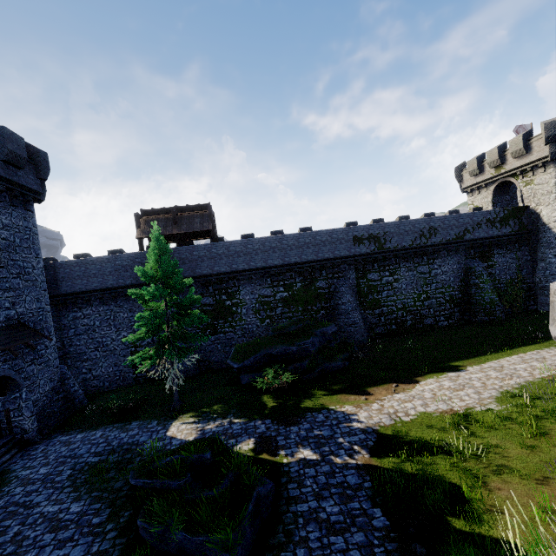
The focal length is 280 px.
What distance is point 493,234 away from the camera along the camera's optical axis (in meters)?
26.7

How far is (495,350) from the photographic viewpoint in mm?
18453

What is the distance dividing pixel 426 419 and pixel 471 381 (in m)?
4.43

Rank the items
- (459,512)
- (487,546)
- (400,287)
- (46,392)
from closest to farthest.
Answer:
(487,546), (459,512), (46,392), (400,287)

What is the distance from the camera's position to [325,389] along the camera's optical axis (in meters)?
16.3

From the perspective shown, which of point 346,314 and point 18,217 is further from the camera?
point 346,314

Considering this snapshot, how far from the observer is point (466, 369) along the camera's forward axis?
16109 mm

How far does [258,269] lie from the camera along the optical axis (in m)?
23.7

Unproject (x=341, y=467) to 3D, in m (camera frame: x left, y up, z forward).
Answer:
(-2.22, -6.59, 9.66)

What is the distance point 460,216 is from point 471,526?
2592 cm

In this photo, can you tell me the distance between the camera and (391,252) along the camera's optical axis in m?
25.4

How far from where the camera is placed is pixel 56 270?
21484 millimetres

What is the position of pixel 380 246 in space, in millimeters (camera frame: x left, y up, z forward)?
(-9226, 2866, 25125)

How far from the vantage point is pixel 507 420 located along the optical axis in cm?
1084

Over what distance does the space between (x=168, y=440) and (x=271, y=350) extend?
7.79m

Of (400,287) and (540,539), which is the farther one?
(400,287)

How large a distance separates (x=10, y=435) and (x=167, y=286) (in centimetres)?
1103

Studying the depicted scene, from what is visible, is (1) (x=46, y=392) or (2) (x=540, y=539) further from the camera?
(1) (x=46, y=392)

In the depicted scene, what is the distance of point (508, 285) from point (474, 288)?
4508 millimetres

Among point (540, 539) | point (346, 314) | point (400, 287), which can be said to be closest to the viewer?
point (540, 539)

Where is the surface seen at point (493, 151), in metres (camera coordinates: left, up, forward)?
(-22.54, 13.20, 29.03)

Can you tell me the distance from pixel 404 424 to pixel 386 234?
56.9 ft

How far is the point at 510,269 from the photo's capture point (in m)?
27.6
